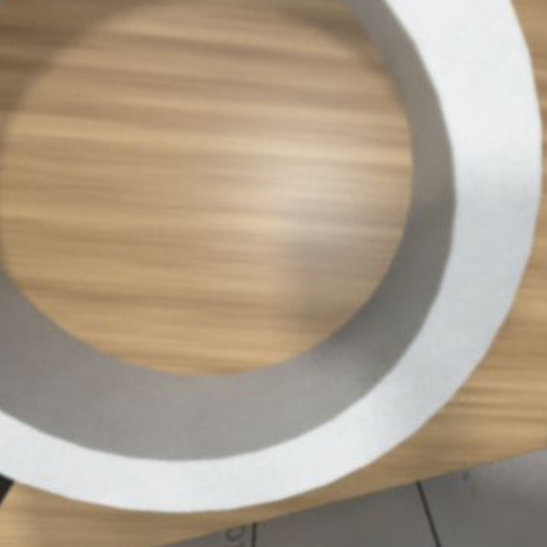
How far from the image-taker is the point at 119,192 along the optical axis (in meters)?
0.087

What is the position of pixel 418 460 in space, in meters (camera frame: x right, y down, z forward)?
(0.033, 0.043, 0.110)

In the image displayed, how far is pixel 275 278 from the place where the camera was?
9.3cm

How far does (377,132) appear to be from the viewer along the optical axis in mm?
82

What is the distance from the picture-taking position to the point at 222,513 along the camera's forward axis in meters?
0.117

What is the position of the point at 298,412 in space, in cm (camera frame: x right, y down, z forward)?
(0.4, 2.4, 8.3)

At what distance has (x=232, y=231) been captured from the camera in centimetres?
9.0

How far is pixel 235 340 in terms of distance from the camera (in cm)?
9.8

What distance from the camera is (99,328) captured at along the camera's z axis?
9.8cm

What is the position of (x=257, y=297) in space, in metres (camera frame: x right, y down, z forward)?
(-0.003, 0.005, 0.095)

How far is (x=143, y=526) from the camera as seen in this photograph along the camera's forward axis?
4.66 inches

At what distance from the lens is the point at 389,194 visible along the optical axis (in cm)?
8.6

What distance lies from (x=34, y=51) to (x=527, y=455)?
0.124 metres
